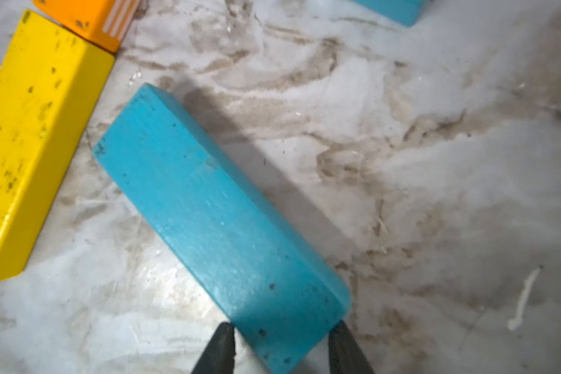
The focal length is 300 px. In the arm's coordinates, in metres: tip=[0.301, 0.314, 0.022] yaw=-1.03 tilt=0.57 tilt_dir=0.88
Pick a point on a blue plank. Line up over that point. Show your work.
Blue plank: at (284, 298)
Where the gripper would land: (284, 339)
Error right in the image ≈ 0.002 m
Error up in the image ≈ 0.015 m
Image right, in the arm's axes = (cos(yaw), sin(yaw)) = (cos(-1.03), sin(-1.03)) = (0.515, -0.857)
Image up, in the arm's axes = (-sin(yaw), cos(yaw)) = (0.857, 0.515)
Move = error right × image right + error up × image up = 0.002 × (0.515, -0.857) + 0.015 × (0.857, 0.515) = (0.014, 0.006) m
New position = tip + move = (0.301, 0.314) + (0.014, 0.006) = (0.315, 0.320) m
Length of the move = √(0.014² + 0.006²) = 0.015 m
Lined up before moving (within 0.02 m)? 0.015 < 0.02, so yes
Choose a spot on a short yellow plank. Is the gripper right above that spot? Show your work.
Short yellow plank: at (53, 72)
Where the gripper would land: (284, 339)
Error right in the image ≈ -0.077 m
Error up in the image ≈ 0.080 m
Image right, in the arm's axes = (cos(yaw), sin(yaw)) = (cos(-1.03), sin(-1.03)) = (0.515, -0.857)
Image up, in the arm's axes = (-sin(yaw), cos(yaw)) = (0.857, 0.515)
Move = error right × image right + error up × image up = -0.077 × (0.515, -0.857) + 0.080 × (0.857, 0.515) = (0.029, 0.107) m
New position = tip + move = (0.301, 0.314) + (0.029, 0.107) = (0.330, 0.421) m
Length of the move = √(0.029² + 0.107²) = 0.111 m
Lined up (within 0.02 m)? 0.111 ≥ 0.02, so no
